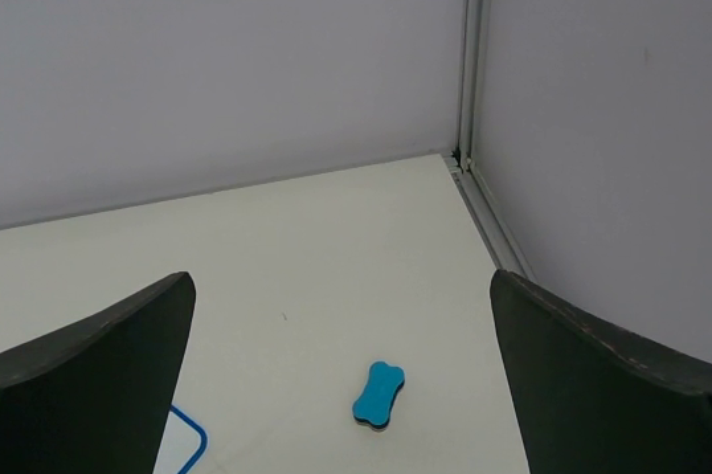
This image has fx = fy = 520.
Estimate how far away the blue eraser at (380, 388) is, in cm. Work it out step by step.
Physical span ≈ 6.9 cm
Endpoints: (367, 424), (389, 366)
Apparent span = √((389 − 367)² + (424 − 366)²) = 62 px
Distance = focal length × physical span ÷ apparent span = 520 × 6.9 ÷ 62 = 57.9 cm
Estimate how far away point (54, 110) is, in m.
0.768
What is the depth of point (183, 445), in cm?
55.9
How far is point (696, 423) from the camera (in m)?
0.064
